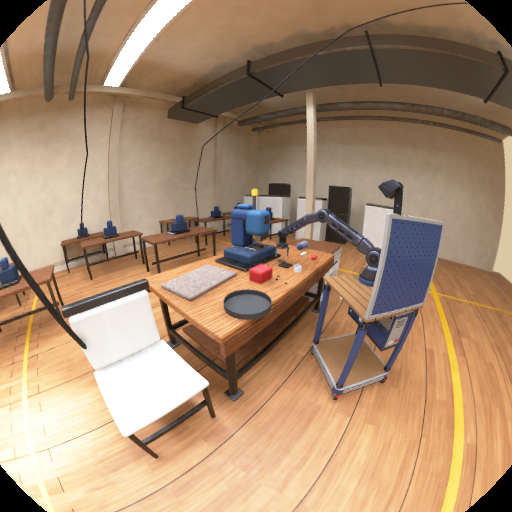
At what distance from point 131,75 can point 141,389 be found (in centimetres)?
602.8

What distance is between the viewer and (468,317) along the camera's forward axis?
1799 mm

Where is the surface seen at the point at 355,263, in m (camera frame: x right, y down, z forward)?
(2.350, 0.177, 4.306)

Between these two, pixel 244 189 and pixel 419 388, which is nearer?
pixel 419 388

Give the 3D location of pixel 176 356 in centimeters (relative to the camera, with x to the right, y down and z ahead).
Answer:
(-52.0, 65.7, 111.8)

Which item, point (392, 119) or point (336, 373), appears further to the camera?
point (392, 119)

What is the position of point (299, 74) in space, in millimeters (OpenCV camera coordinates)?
(827, -3451, 2610)

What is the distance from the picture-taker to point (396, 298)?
0.937 metres

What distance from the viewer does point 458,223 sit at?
4146 millimetres

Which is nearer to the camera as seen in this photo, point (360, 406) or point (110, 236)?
point (360, 406)

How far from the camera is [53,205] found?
9.670 feet

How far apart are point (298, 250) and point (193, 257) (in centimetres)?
291.0

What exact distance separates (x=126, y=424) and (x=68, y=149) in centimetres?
578.8

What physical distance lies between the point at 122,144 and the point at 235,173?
15.366 feet

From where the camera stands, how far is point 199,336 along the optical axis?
169.2 cm

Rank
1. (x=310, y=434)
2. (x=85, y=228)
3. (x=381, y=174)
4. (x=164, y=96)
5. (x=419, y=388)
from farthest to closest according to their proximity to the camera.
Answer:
1. (x=381, y=174)
2. (x=164, y=96)
3. (x=85, y=228)
4. (x=419, y=388)
5. (x=310, y=434)

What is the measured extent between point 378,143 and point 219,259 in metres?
7.000

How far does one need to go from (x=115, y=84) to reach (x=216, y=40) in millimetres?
2697

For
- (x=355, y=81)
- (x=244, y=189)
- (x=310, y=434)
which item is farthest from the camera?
(x=244, y=189)

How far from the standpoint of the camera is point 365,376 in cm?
123.9

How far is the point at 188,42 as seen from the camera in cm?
211.0

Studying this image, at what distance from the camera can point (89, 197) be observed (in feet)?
12.235

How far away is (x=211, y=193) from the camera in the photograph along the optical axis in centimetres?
703.0
